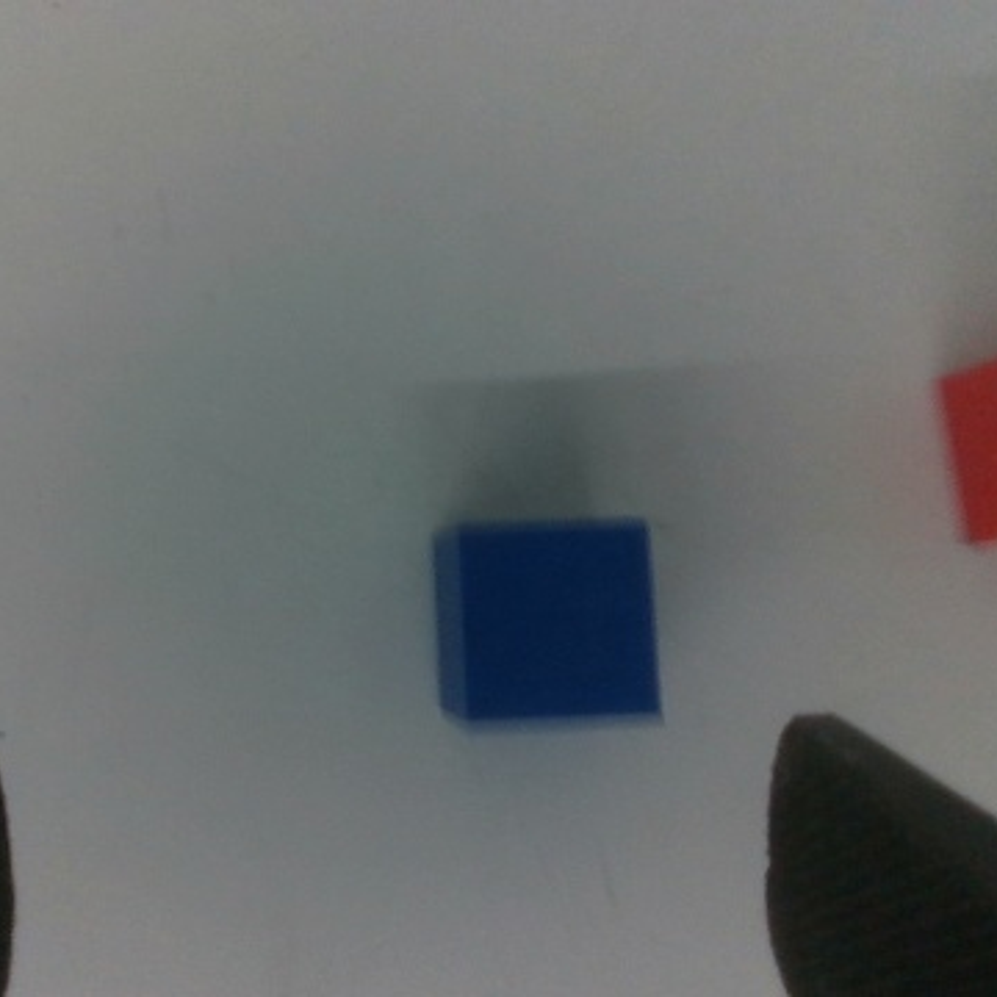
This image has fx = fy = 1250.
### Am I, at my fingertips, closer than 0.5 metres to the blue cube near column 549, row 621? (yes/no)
yes

